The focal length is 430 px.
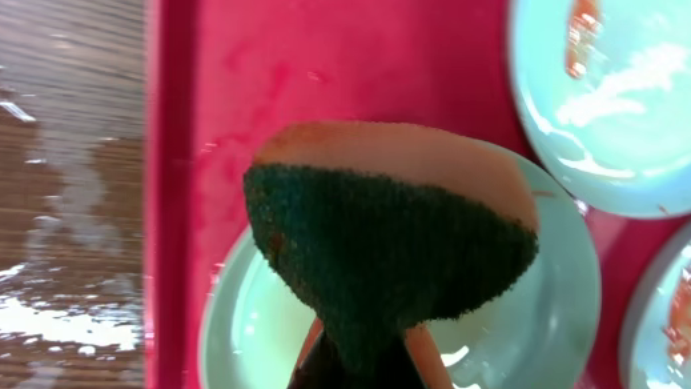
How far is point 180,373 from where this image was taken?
0.192 meters

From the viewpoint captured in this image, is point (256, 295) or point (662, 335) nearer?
point (256, 295)

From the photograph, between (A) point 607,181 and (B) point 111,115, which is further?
(A) point 607,181

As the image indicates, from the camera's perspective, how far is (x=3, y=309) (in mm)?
174

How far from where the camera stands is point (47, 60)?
15.7 cm

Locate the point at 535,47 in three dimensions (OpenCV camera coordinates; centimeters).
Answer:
(8.1, -6.3, 18.1)

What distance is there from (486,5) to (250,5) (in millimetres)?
96

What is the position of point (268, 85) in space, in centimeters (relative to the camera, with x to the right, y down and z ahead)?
(-3.0, -4.2, 17.1)

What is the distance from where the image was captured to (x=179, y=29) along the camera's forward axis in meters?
0.160

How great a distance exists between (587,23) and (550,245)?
103mm

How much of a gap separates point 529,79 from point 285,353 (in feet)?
0.541

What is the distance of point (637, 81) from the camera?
19.9cm

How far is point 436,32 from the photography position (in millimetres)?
178

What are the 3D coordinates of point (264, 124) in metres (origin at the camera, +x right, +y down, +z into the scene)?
(-0.032, -0.028, 0.174)

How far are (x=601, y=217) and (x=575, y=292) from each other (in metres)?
0.042

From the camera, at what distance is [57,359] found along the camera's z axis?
0.601 feet

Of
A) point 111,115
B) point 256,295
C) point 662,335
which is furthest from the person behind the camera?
point 662,335

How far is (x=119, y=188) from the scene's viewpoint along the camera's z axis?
17.1 centimetres

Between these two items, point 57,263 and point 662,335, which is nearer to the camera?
point 57,263

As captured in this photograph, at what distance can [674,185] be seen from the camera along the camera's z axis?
0.213 metres

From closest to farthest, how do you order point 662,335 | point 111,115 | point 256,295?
point 111,115, point 256,295, point 662,335

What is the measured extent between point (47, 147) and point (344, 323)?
0.149m
